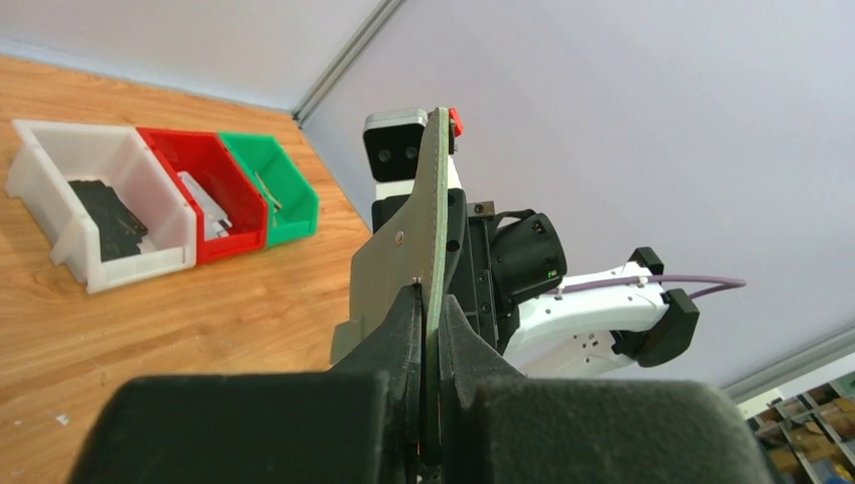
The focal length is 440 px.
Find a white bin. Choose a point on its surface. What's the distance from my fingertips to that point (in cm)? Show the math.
Where the fingertips would meet: pixel (433, 300), depth ~ 14.9 cm
White bin: pixel (70, 151), depth ~ 48.1 cm
Ahead = object depth - fingertip depth = 48.1 - 14.9 = 33.2 cm
Right of the fingertips ~ -40.8 cm
Down from the fingertips ~ -12.4 cm
Total distance = sqrt(ahead**2 + right**2 + down**2) = sqrt(33.2**2 + (-40.8)**2 + (-12.4)**2) = 54.0 cm
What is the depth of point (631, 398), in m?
0.033
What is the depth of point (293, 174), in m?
0.739
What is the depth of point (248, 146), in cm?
70.3
